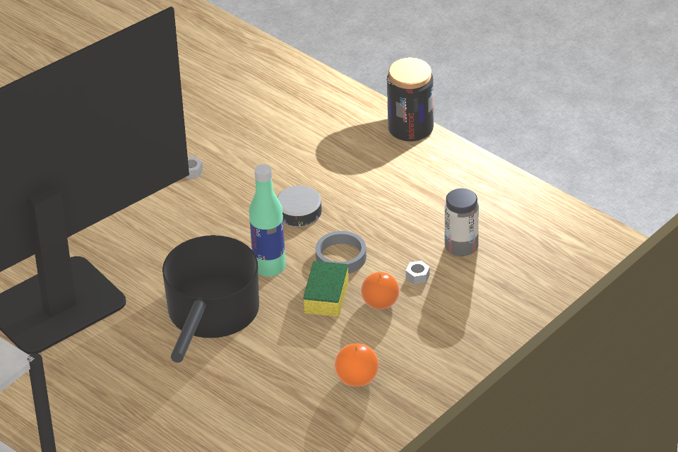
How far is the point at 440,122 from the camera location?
596.8cm

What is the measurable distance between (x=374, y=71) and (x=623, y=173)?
0.677m

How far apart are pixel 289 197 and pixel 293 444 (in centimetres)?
59.9

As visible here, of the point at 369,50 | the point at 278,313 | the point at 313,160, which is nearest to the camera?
the point at 278,313

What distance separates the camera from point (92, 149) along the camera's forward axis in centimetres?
451.3

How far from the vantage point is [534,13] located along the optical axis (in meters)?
6.266

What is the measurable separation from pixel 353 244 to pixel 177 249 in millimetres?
339

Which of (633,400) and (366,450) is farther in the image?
(633,400)

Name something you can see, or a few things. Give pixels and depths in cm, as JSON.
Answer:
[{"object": "monitor", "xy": [83, 169], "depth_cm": 452.7}, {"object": "pot", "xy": [210, 289], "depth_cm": 468.9}]

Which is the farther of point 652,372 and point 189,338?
point 652,372

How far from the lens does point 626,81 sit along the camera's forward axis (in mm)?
6058

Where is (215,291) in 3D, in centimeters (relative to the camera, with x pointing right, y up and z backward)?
(-22.3, -11.8, -468.4)

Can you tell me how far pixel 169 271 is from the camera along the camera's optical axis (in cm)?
464.0

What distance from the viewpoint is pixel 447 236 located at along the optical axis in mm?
4718

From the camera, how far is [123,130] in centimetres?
453.7

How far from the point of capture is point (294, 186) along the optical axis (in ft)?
15.901

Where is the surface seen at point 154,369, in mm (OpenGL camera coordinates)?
(-324, -252, -4545)

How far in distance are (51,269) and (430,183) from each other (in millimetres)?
770
